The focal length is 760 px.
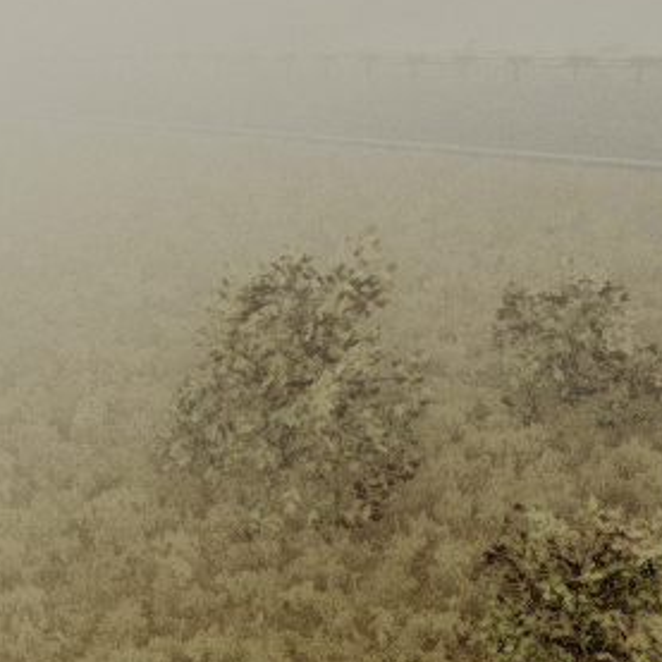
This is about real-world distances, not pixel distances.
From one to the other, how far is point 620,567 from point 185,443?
5.71 meters

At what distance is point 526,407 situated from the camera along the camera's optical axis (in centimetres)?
1089

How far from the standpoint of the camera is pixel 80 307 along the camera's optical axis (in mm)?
15929

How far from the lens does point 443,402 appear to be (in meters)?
12.3

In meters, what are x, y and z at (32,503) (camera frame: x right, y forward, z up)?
(-4.35, 10.41, -2.51)

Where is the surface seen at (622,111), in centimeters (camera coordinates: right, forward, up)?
(793, 2417, 581)

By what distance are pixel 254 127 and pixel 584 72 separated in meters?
11.4

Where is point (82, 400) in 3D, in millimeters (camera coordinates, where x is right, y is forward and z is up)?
(-4180, 12364, -1193)

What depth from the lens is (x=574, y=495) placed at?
10.3 m

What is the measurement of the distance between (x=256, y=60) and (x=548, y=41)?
13.0m

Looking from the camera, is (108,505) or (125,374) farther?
(125,374)

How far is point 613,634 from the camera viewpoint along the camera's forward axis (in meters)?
6.46

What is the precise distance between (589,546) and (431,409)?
4.23m

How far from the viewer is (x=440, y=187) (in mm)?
19570

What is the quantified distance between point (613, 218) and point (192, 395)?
11.2 metres

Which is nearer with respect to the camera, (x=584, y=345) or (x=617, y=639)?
(x=617, y=639)

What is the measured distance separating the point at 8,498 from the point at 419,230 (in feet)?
35.5

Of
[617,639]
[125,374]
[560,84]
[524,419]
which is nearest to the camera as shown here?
[617,639]

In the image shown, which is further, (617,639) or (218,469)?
(218,469)

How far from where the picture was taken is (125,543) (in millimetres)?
9360

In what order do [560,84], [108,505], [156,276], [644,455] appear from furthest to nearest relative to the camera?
[560,84], [156,276], [644,455], [108,505]
